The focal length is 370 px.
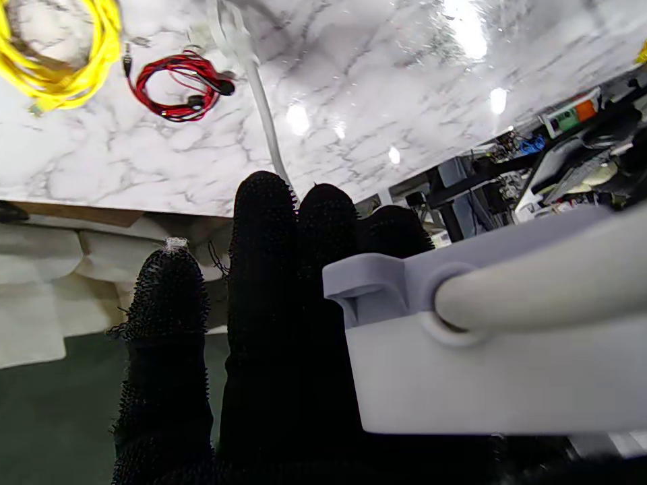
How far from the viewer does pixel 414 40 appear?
0.368 metres

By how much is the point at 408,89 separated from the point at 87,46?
1.089 feet

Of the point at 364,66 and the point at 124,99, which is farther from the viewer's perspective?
the point at 364,66

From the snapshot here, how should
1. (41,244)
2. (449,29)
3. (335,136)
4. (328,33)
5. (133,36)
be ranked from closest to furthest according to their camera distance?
(133,36) → (328,33) → (449,29) → (335,136) → (41,244)

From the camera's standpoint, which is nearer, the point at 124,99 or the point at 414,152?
the point at 124,99

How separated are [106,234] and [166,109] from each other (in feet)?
2.057

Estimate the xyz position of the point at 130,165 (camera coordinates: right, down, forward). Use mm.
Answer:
(-220, -89, 439)

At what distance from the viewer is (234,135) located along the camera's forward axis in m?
0.443

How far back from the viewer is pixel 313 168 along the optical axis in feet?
2.002

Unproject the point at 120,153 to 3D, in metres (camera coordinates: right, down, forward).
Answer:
(-0.216, -0.095, 0.410)

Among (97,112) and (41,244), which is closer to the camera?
(97,112)

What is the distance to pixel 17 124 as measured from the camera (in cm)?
32.3

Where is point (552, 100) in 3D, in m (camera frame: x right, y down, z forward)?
(0.412, -0.255, 0.635)

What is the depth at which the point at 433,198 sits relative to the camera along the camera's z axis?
92.3cm

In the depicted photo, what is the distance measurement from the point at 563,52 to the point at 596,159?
44.5 centimetres

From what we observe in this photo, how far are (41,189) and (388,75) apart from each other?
1.343 feet

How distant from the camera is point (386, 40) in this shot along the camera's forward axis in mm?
356

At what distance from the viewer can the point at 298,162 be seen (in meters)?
0.570

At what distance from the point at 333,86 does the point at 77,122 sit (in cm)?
24.7

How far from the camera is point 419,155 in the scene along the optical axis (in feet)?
2.310

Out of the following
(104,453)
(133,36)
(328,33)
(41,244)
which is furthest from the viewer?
(41,244)

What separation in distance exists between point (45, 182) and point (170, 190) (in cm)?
14.4

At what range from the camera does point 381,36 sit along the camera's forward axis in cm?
34.7
